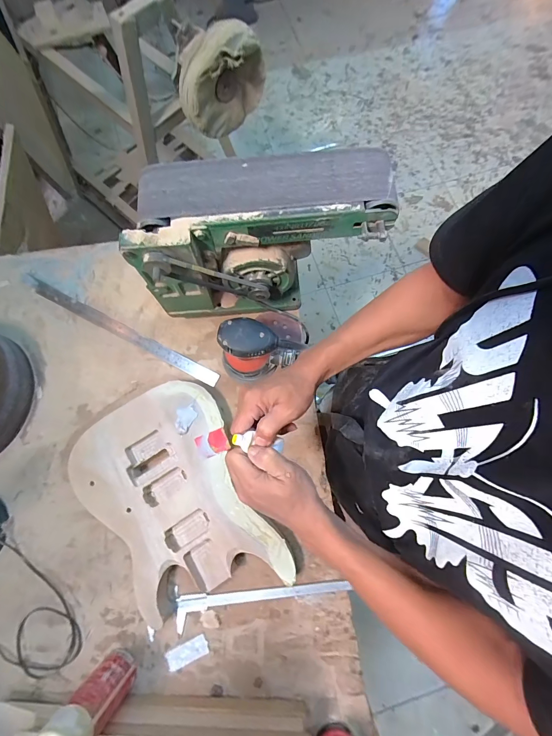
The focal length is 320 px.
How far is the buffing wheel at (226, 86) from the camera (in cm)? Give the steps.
Edge pixels: (220, 19), (220, 139)
Actual size ≈ 33.3 cm
Size in the image = 139 - 19 = 120 px
Distance from the camera = focal length * actual size / size in the image = 320 * 33.3 / 120 = 88.8 cm
